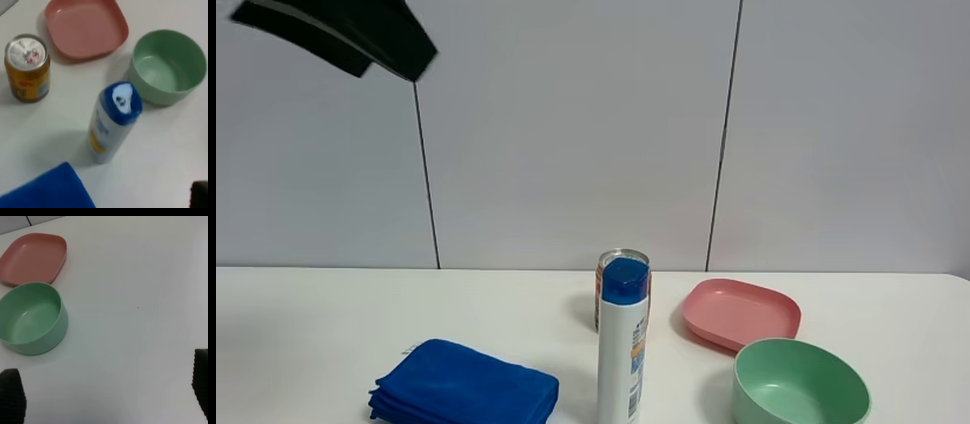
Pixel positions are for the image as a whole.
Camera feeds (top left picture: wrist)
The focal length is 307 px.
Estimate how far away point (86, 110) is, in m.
0.497
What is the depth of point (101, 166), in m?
0.456
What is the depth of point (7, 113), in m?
0.485
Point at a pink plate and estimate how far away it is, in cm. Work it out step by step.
Location: (86, 26)
Endpoints: (47, 30), (128, 30)
Size in pixels = 128 − 47 = 81 px
Physical size ≈ 14.4 cm
Depth = focal length × physical size ÷ size in pixels = 307 × 14.4 ÷ 81 = 54.6 cm
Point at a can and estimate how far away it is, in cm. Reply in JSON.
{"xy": [27, 69], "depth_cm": 40.6}
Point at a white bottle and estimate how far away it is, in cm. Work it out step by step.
Location: (114, 124)
Endpoints: (93, 109), (129, 132)
Size in pixels = √((129 − 93)² + (132 − 109)²) = 43 px
Physical size ≈ 4.7 cm
Depth = focal length × physical size ÷ size in pixels = 307 × 4.7 ÷ 43 = 33.6 cm
